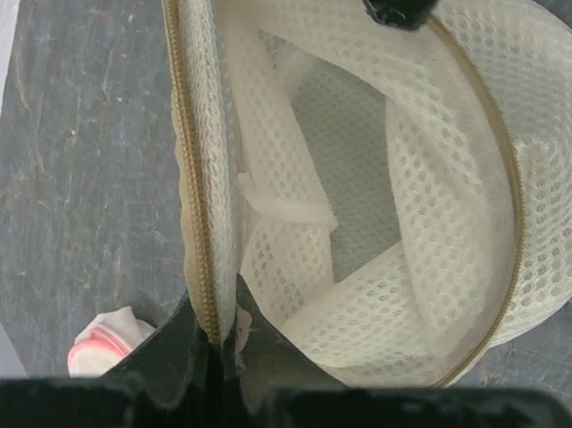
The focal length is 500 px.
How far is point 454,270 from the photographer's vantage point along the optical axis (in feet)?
0.57

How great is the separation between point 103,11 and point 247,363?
37.5 centimetres

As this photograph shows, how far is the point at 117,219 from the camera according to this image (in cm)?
39.6

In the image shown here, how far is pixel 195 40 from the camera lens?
10.2 cm

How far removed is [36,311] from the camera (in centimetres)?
51.2

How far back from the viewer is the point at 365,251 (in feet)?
0.78

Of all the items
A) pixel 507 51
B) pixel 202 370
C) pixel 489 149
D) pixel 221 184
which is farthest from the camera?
pixel 507 51

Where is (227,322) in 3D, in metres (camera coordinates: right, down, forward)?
(-0.012, 0.022, 0.099)

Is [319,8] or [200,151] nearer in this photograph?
[200,151]

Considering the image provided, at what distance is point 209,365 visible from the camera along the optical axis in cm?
8.3

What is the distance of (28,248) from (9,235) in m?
0.05

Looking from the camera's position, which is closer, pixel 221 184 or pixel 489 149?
pixel 221 184

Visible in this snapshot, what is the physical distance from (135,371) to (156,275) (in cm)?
30.3

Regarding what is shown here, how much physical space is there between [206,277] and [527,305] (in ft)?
0.42

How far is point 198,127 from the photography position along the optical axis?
101 millimetres

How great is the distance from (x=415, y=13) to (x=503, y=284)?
0.299 feet

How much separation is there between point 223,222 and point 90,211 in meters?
0.36

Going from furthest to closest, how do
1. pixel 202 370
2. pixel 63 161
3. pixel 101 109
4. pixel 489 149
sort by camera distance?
pixel 63 161 → pixel 101 109 → pixel 489 149 → pixel 202 370

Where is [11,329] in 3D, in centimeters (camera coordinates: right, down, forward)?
(-33.1, 14.0, 56.8)

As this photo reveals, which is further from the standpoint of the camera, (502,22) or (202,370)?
(502,22)

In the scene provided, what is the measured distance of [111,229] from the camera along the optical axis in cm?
40.2

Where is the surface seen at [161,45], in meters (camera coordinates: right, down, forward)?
(-0.086, -0.115, 0.338)

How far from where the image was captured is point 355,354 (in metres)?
0.19
